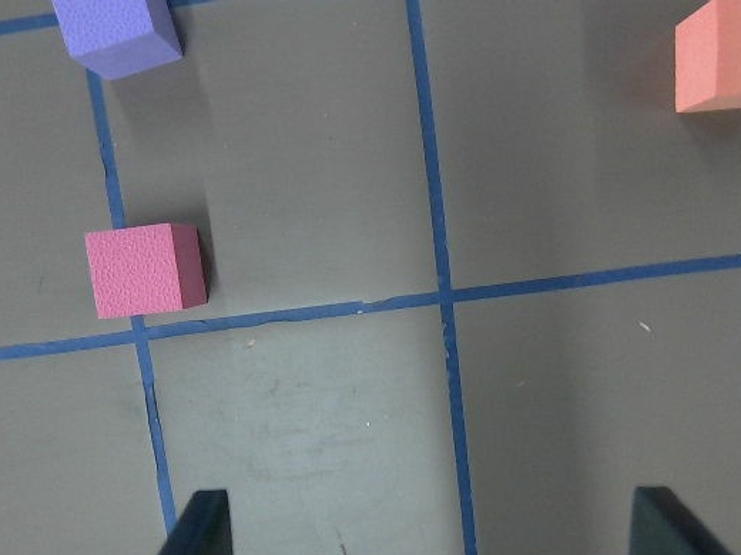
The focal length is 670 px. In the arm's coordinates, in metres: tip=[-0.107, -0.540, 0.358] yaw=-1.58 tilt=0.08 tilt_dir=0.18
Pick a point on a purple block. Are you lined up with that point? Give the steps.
Purple block: pixel (118, 39)
Going straight down, the gripper lands at: (414, 329)
Offset right in the picture ≈ -0.189 m
Offset up in the picture ≈ 0.197 m
Picture right, in the arm's axes = (cos(yaw), sin(yaw)) = (cos(-1.58), sin(-1.58)) = (-0.009, -1.000)
Picture up, in the arm's axes = (-sin(yaw), cos(yaw)) = (1.000, -0.009)
Move = offset right × picture right + offset up × picture up = -0.189 × (-0.009, -1.000) + 0.197 × (1.000, -0.009) = (0.199, 0.187) m
New position = tip + move = (-0.107, -0.540) + (0.199, 0.187) = (0.092, -0.353) m
Length of the move = √(0.199² + 0.187²) = 0.273 m
Lined up (within 0.02 m)? 0.273 ≥ 0.02, so no
